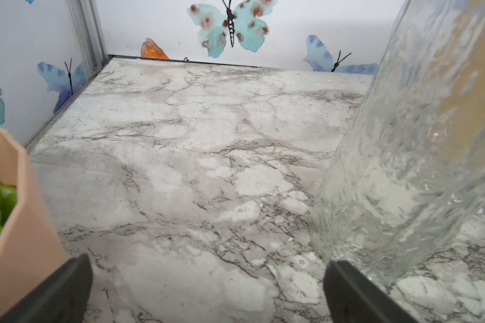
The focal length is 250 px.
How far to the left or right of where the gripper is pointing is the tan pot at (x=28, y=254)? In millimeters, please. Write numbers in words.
left: seventy millimetres

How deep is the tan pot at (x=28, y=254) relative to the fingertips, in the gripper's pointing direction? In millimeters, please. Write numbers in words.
five millimetres

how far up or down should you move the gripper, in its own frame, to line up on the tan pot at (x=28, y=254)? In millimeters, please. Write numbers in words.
up: two millimetres

